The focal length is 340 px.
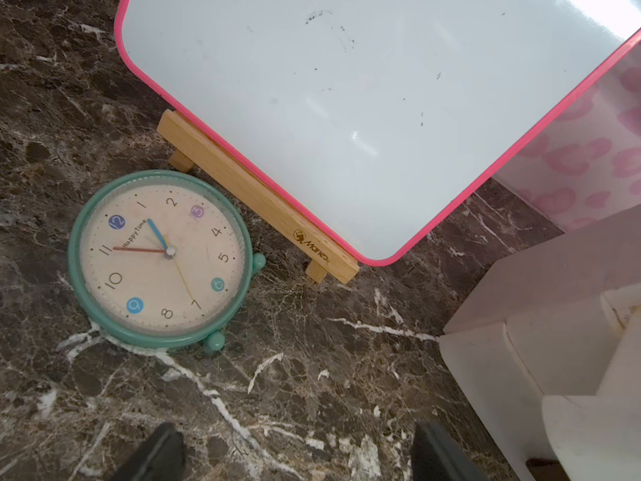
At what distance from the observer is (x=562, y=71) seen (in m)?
0.20

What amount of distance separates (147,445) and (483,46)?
23.9cm

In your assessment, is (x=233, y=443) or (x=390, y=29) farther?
(x=233, y=443)

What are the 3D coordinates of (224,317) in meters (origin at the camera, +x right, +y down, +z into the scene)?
(-0.069, 0.051, 0.236)

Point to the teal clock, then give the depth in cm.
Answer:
(160, 259), 23.6 cm

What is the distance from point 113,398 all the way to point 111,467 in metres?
0.04

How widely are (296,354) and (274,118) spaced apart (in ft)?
0.60

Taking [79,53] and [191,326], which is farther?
[79,53]

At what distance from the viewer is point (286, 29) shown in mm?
221

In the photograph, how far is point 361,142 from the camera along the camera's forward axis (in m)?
0.24

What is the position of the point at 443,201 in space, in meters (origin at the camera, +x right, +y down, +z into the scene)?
(0.089, -0.026, 0.256)

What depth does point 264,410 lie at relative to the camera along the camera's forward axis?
26.3cm

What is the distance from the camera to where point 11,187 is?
0.23 m

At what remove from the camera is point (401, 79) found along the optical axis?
0.731 ft

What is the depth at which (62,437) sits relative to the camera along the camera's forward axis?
0.648 feet

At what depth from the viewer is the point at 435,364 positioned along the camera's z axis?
36.2 centimetres

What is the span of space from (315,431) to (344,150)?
21.0cm

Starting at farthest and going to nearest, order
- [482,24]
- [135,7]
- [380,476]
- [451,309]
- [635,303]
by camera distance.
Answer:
[451,309]
[380,476]
[635,303]
[135,7]
[482,24]
